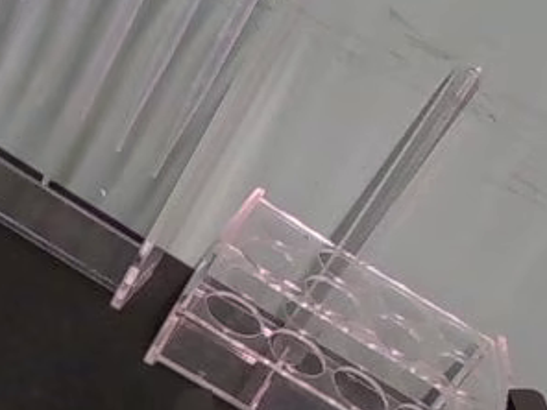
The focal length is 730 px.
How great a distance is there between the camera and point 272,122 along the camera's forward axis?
0.392 m

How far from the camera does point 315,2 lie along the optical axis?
1.203 feet

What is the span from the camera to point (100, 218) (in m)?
0.418

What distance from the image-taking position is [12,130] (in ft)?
1.403

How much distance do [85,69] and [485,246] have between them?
237 mm

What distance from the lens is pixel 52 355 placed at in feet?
1.026

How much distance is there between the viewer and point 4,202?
381mm

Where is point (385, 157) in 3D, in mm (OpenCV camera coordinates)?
(59, -25, 382)

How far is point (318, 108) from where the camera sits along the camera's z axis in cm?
38.3

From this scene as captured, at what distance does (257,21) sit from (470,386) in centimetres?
23.1

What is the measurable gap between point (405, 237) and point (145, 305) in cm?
14.1

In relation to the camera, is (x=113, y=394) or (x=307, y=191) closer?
(x=113, y=394)

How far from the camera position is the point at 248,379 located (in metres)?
0.360

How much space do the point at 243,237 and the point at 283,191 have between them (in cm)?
3.4

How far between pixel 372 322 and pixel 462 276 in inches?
2.20

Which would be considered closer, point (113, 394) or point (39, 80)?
point (113, 394)

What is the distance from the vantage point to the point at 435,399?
16.12 inches

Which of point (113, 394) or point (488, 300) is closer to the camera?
point (113, 394)

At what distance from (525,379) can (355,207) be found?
137 mm

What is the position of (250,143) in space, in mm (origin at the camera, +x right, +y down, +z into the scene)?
(-12, -34, 399)

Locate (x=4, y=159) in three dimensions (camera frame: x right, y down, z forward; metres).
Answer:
(-0.153, -0.026, 0.427)
